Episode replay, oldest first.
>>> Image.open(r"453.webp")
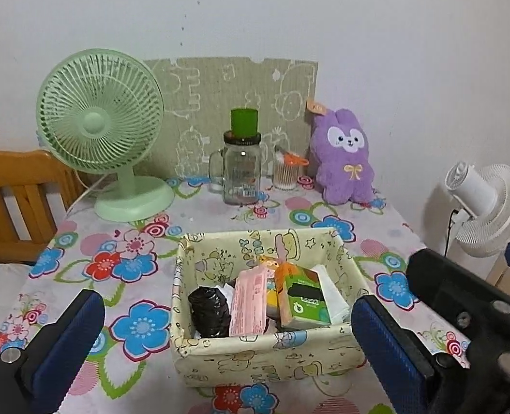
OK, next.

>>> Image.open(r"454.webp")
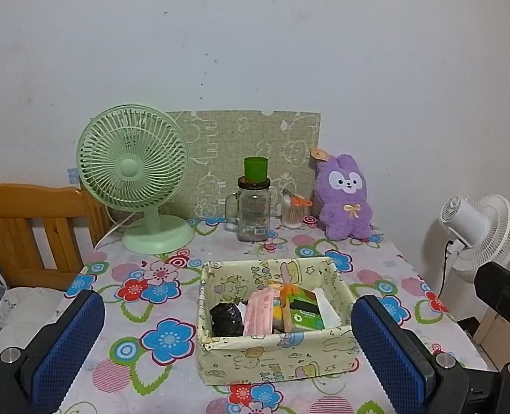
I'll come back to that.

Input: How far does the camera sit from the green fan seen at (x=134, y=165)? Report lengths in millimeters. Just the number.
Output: 490
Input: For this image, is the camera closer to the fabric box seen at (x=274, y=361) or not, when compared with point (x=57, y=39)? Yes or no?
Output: Yes
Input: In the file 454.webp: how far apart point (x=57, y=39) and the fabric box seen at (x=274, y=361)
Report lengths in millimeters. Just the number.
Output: 849
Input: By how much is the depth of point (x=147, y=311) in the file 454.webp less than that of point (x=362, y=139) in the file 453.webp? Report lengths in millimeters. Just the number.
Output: 177
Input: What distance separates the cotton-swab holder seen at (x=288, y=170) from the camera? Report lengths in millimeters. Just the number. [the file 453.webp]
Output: 639
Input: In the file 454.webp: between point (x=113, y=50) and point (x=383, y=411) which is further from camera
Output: point (x=113, y=50)
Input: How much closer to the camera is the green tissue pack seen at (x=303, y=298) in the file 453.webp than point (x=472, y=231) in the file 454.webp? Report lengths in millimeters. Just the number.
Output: 414
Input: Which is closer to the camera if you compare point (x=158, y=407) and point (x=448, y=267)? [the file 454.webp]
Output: point (x=158, y=407)
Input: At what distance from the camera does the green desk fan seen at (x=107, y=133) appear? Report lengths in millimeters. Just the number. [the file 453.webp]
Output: 400
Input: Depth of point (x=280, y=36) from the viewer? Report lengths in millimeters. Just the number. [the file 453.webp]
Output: 569
